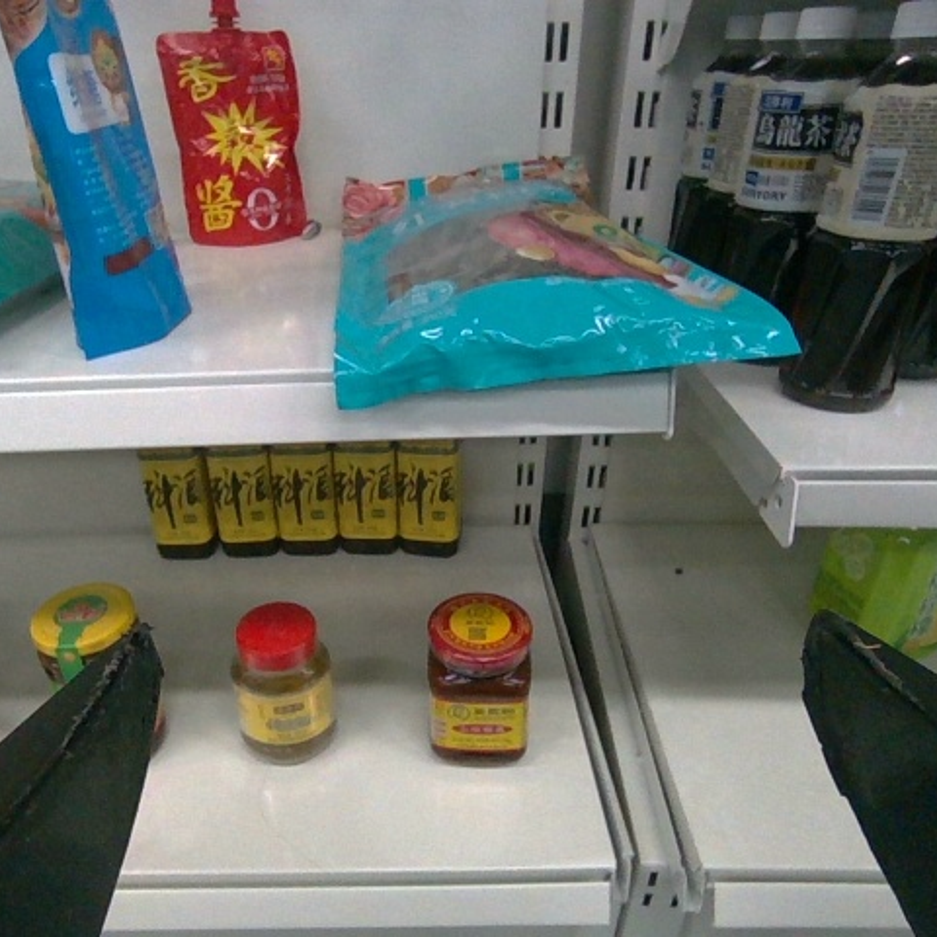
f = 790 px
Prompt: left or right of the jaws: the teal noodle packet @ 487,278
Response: Right

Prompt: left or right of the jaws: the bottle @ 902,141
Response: Right

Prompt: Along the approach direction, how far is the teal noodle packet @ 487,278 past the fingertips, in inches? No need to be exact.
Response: 12 in

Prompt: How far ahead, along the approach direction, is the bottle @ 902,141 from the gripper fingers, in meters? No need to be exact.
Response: 0.35 m

